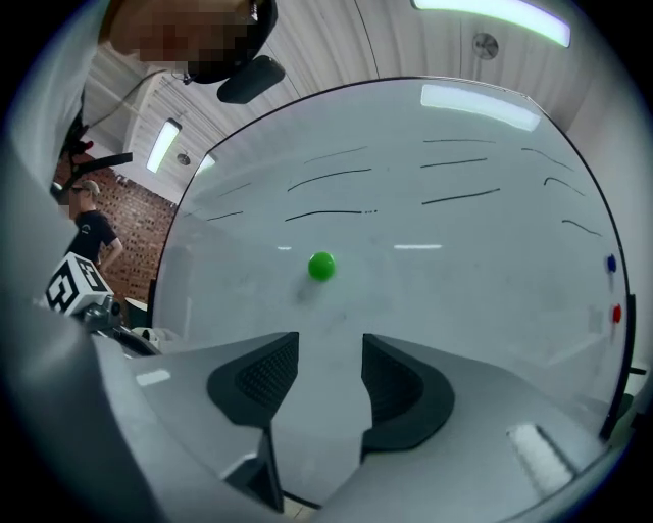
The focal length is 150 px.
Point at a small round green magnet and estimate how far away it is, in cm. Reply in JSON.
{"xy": [320, 267], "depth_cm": 14.0}
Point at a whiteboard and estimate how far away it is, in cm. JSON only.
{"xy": [460, 275], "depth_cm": 10.6}
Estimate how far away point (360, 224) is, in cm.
15.2
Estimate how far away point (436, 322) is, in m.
0.104
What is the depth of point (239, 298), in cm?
18.1
